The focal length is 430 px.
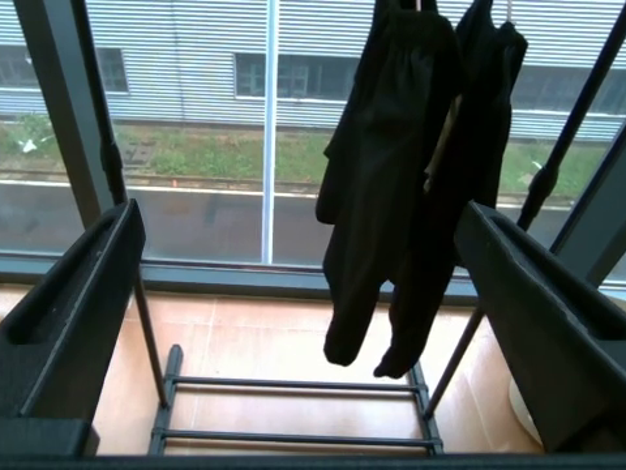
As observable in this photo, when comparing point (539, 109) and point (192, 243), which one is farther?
point (192, 243)

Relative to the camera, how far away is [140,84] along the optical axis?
1.00m

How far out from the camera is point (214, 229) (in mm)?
1439

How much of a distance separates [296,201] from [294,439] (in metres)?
0.70

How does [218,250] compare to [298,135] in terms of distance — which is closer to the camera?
[298,135]

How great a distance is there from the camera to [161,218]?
1384mm

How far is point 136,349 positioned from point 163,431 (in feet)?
1.03

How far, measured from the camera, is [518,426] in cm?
129.8

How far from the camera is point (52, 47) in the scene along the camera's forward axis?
26.56 inches

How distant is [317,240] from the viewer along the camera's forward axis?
1494 mm

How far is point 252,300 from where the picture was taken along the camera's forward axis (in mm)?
1551

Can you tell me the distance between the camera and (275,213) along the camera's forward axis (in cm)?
139.3

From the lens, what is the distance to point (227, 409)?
4.032 feet

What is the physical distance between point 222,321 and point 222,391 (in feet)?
0.87

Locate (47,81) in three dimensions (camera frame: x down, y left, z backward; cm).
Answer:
(-27.8, 48.0, -71.5)

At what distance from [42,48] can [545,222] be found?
129.4 centimetres

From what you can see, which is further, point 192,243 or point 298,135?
point 192,243

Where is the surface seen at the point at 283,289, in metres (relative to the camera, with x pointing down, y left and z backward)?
(0.197, 0.114, -1.551)

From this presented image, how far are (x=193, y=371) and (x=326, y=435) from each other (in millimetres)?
454

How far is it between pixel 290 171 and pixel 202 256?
521 mm

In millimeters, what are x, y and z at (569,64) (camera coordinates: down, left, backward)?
(-370, -551, -968)
